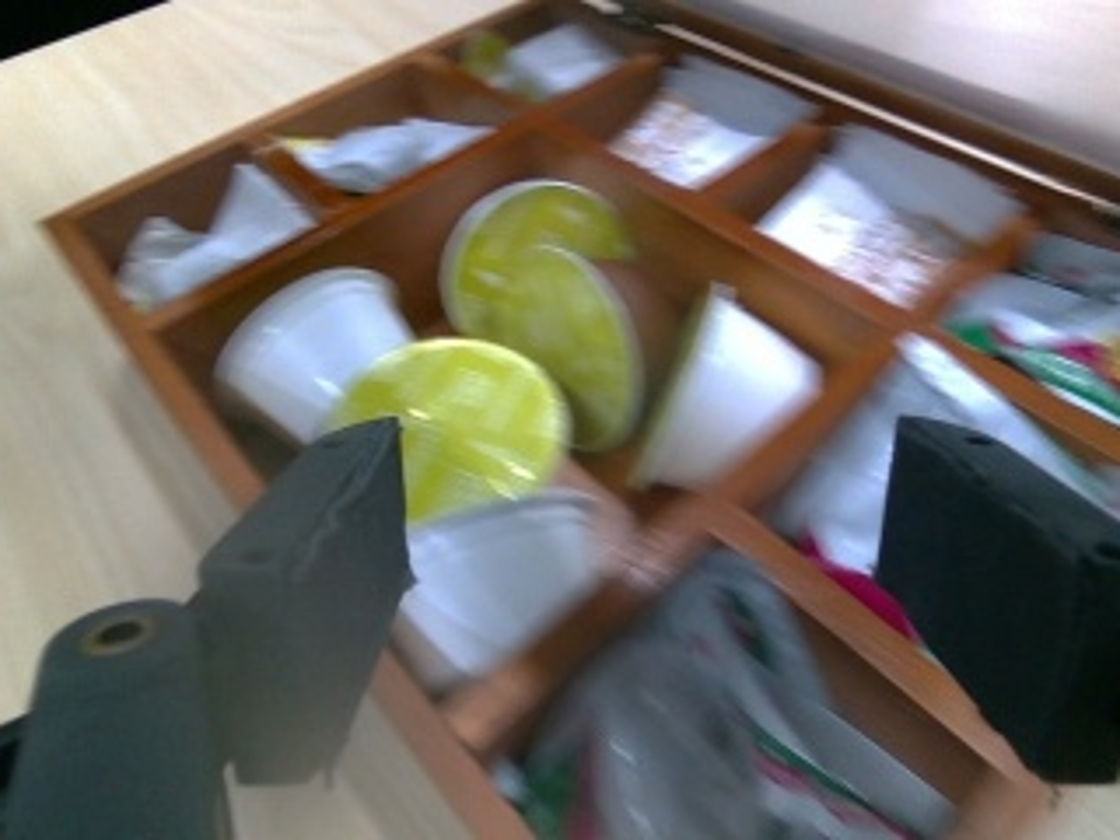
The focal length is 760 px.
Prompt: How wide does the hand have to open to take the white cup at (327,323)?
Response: 2.7 cm

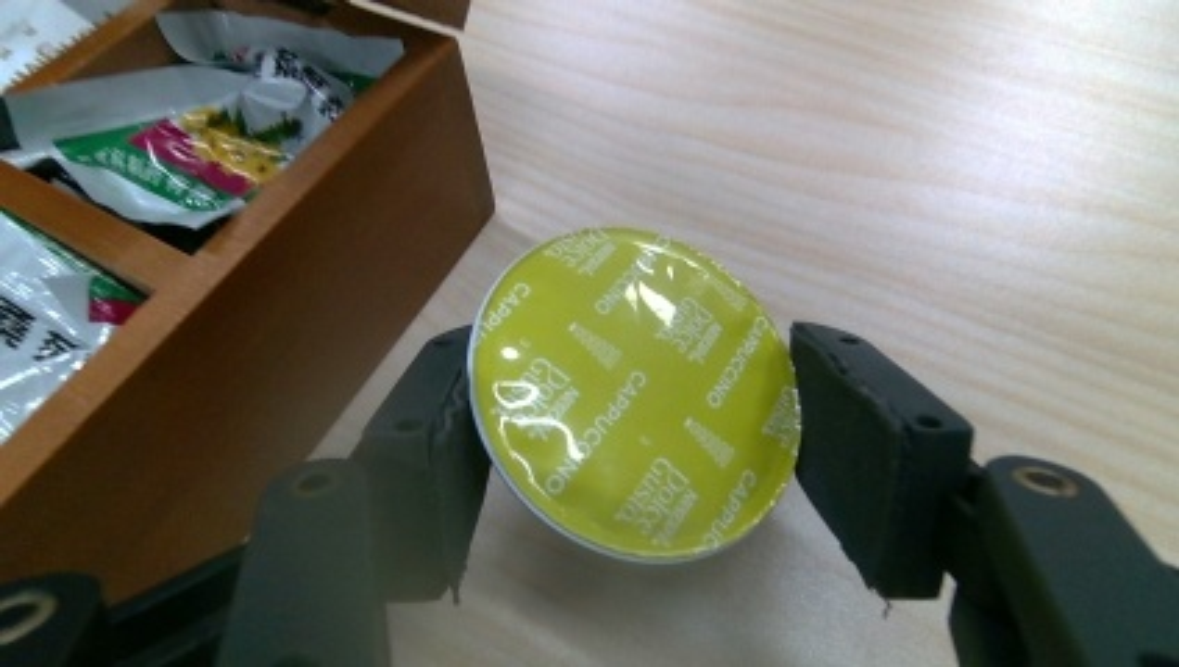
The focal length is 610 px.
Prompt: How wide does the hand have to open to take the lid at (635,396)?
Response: 4.8 cm

